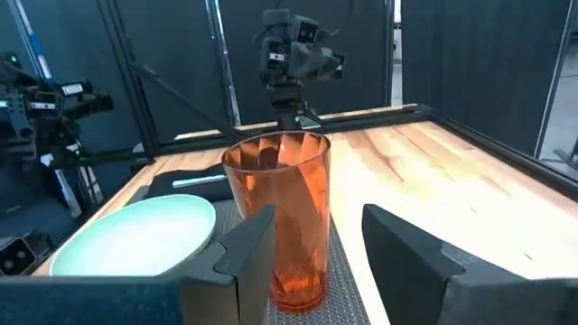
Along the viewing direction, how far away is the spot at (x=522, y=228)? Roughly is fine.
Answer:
0.35m
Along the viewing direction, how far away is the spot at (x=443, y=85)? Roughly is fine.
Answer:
1.61m
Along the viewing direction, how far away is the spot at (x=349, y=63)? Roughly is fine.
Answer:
1.51m
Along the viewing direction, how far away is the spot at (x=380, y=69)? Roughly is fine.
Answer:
1.53m
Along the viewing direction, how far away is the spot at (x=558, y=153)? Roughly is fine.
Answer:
2.70m
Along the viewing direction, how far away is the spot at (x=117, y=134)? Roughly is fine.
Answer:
1.50m
